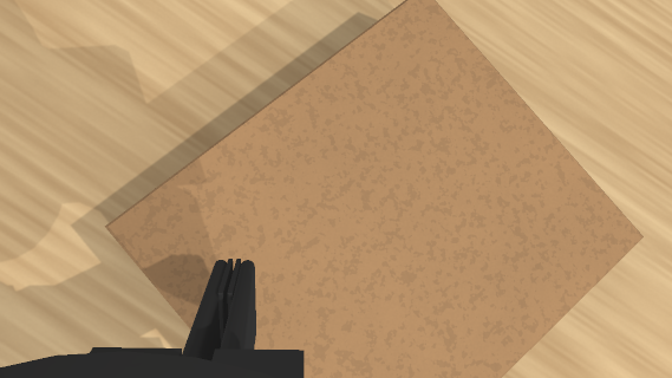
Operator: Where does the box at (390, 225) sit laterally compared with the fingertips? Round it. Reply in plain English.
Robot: Seen from the wrist camera, the box is offset from the fingertips by 4 cm right.
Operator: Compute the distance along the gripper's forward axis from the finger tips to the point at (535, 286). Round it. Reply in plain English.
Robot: The approach depth from the fingertips to the point at (535, 286) is about 2 cm.
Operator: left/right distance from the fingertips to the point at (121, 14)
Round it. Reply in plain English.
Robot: Centering the tool tip on the point at (121, 14) calls for a sideways translation of 4 cm left.
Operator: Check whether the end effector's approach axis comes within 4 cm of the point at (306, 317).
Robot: Yep.
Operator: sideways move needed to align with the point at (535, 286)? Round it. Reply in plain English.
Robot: The off-center distance of the point at (535, 286) from the gripper centerline is 8 cm right.
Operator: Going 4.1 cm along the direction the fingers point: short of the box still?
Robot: Nope.
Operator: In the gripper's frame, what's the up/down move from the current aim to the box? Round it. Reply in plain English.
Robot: For the arm to point straight at the box, its up/down shift in the gripper's own frame is 1 cm up.
